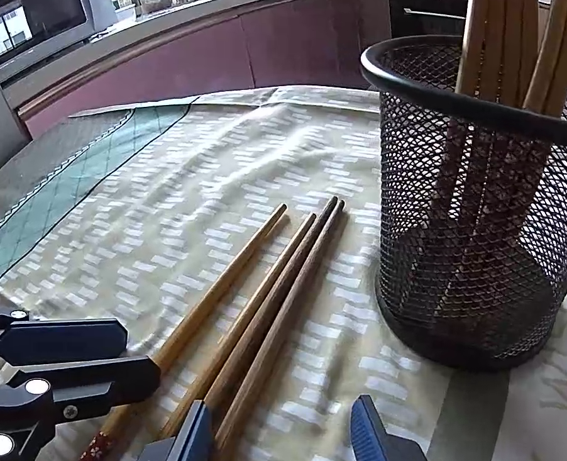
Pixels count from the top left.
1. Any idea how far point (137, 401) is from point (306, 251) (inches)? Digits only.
4.0
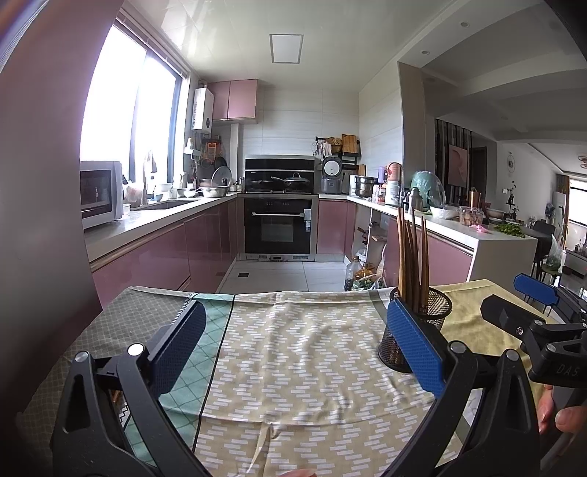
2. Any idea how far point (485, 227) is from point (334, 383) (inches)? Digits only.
45.7
